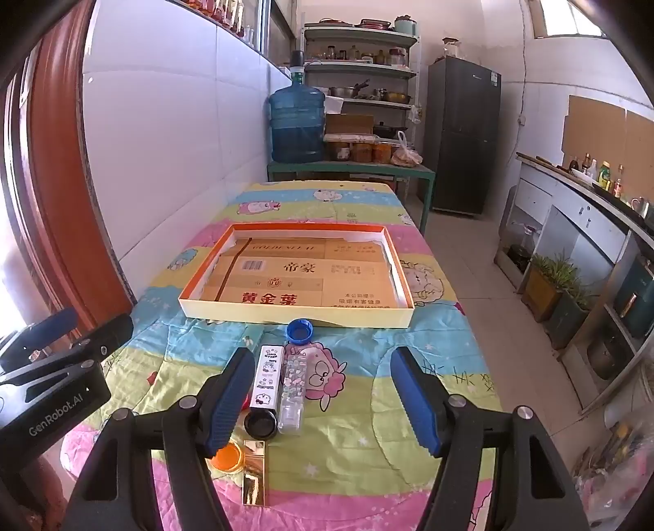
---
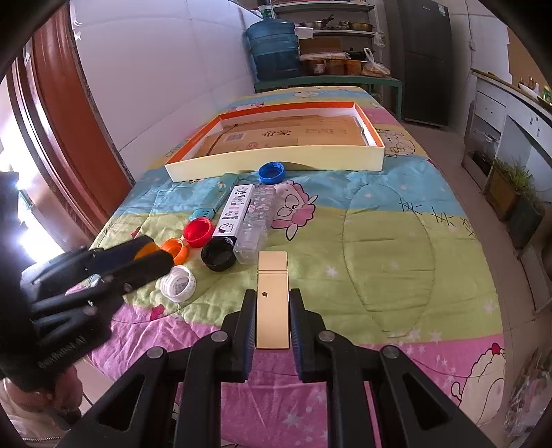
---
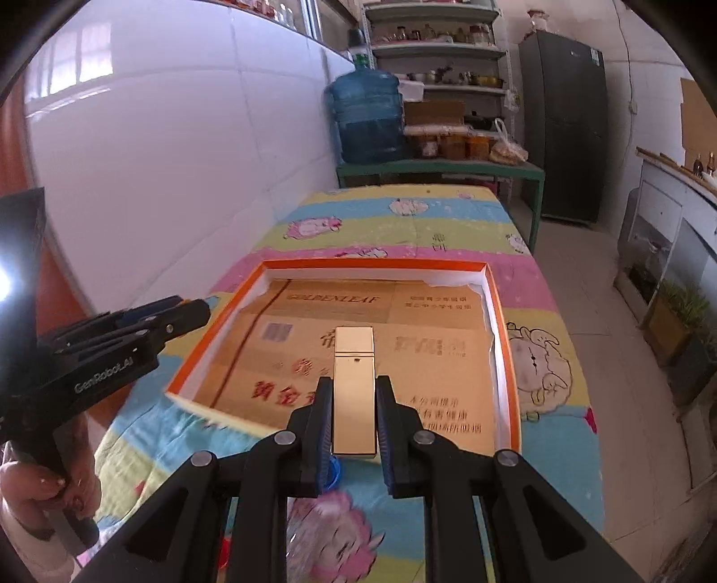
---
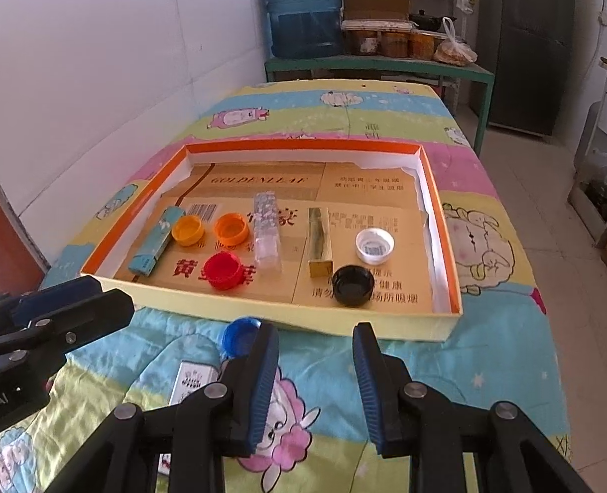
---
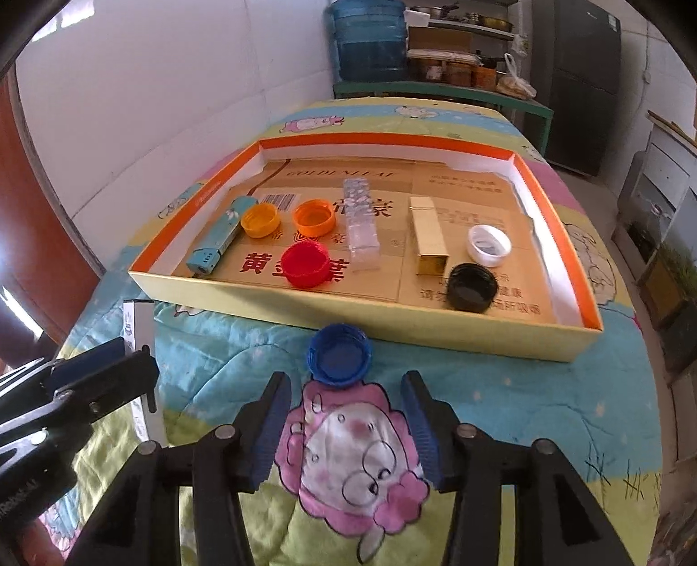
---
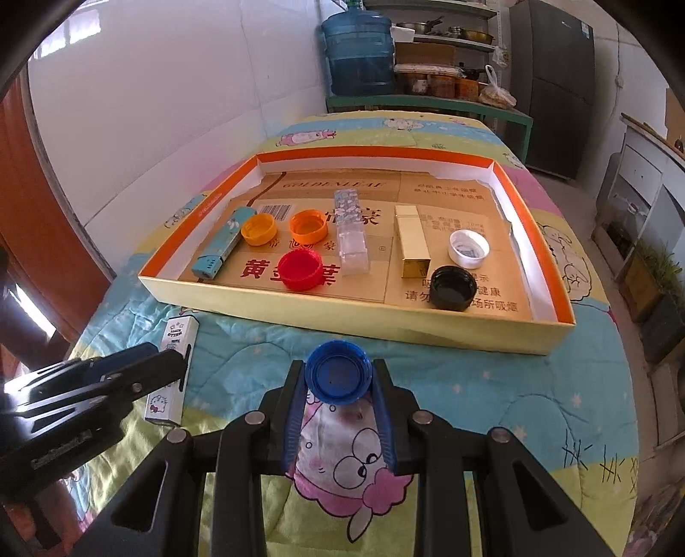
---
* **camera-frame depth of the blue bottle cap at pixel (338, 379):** 12 centimetres
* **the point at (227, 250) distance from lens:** 20 centimetres
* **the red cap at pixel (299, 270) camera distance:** 18 centimetres
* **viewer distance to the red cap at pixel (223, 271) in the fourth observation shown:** 24 centimetres
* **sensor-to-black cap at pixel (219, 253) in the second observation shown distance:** 18 centimetres
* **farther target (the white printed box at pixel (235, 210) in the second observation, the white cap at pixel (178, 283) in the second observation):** The white printed box
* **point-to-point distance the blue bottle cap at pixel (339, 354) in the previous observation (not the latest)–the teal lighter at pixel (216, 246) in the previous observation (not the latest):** 13 centimetres
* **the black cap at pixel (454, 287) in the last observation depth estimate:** 16 centimetres
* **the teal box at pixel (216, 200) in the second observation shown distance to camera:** 23 centimetres
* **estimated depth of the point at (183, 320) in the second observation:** 15 centimetres
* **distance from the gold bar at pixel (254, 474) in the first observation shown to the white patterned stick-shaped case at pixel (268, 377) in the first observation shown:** 10 centimetres
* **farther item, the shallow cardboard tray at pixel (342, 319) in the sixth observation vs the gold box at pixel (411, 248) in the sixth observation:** The gold box
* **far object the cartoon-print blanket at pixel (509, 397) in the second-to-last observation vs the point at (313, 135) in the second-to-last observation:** The point at (313, 135) in the second-to-last observation
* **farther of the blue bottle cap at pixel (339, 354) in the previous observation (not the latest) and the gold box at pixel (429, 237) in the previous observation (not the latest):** The gold box
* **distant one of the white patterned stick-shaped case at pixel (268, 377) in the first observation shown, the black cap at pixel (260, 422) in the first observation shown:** The white patterned stick-shaped case
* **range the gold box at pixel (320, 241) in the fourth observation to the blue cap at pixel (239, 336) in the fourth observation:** 9 centimetres
